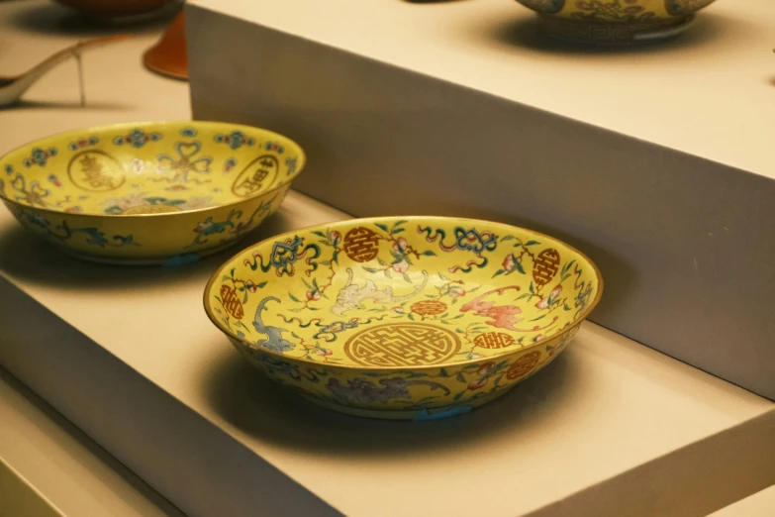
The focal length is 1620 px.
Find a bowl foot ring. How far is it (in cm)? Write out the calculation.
Position in the image: (410, 412)
Edges: (305, 398), (507, 390)
Size in pixels = √((507 − 305)² + (398 − 390)²) = 202 px
Actual size ≈ 8.7 cm
Depth = focal length × actual size / size in pixels = 1620 × 8.7 / 202 = 69.8 cm
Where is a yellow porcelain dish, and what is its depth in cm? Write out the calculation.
Position in the image: (403, 312)
Edges: (210, 318), (596, 303)
Size in pixels = √((596 − 210)² + (318 − 303)²) = 386 px
Actual size ≈ 18.1 cm
Depth = focal length × actual size / size in pixels = 1620 × 18.1 / 386 = 76.0 cm
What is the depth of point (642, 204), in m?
0.75
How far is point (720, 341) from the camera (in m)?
0.73
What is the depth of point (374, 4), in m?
1.01
